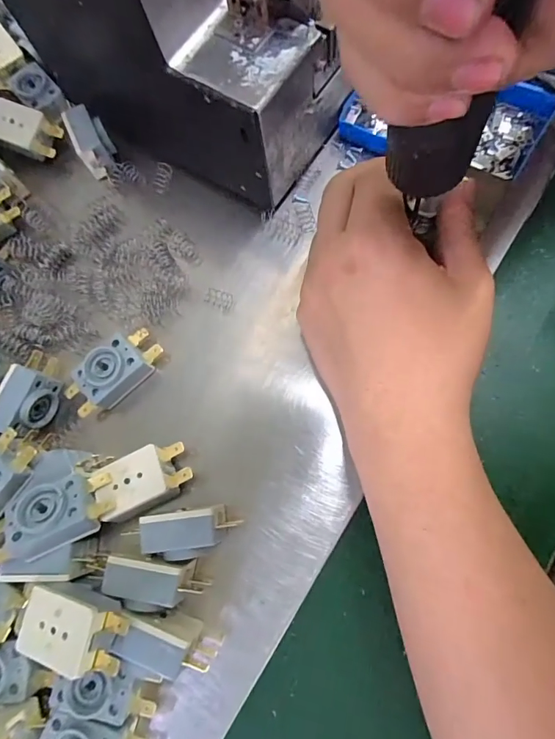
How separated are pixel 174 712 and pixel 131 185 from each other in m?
0.309

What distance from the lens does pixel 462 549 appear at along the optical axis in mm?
165

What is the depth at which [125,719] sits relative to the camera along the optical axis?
0.194 m

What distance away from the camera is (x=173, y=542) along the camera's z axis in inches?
7.86

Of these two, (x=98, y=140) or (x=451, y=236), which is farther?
(x=98, y=140)

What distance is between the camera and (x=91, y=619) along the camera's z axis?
0.176m

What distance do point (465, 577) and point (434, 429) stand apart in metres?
0.057

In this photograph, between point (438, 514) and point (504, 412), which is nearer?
point (438, 514)

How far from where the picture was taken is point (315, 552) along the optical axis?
0.706 ft

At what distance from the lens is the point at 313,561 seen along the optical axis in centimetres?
21.4

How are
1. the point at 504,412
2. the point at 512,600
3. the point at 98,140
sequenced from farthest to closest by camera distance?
1. the point at 98,140
2. the point at 504,412
3. the point at 512,600

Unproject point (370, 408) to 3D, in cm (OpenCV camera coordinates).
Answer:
(4.1, 1.7, 18.5)

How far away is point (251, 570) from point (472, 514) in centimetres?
11.2

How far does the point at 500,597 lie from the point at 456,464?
51 mm

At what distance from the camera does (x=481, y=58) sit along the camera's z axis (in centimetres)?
10.0

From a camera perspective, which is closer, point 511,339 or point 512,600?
point 512,600

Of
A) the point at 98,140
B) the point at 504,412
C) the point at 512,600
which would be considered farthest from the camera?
the point at 98,140

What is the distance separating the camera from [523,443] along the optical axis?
23.9 cm

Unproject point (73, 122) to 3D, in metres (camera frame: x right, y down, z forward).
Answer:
(-0.132, -0.160, 0.272)

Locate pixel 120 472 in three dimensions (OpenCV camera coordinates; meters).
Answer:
(-0.081, 0.053, 0.215)

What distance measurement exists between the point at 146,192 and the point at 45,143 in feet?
0.251

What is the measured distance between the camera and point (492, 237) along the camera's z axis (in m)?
0.257
